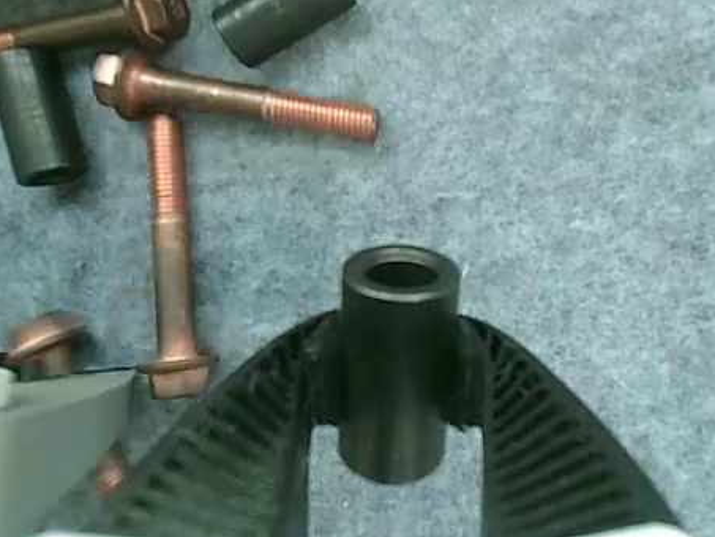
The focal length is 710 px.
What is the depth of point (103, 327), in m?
0.199
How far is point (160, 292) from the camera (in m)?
0.191
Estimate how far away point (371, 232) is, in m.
0.191
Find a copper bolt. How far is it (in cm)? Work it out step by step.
Position in the image: (134, 87)
Endpoints: (95, 77), (372, 139)
Apparent size = √((372 − 95)² + (139 − 77)²) = 284 px
Physical size ≈ 7.4 cm
Distance from the camera = focal length × physical size / apparent size = 710 × 7.4 / 284 = 18.5 cm
